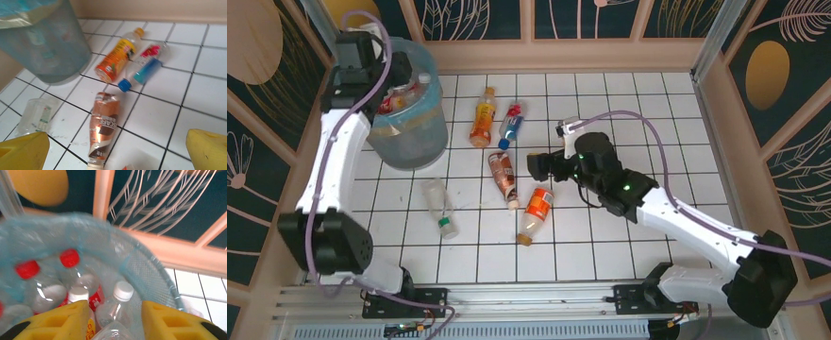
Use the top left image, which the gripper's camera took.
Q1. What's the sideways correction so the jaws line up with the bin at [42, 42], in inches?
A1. Left by 6.6 in

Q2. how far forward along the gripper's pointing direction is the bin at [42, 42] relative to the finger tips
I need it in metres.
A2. 0.269 m

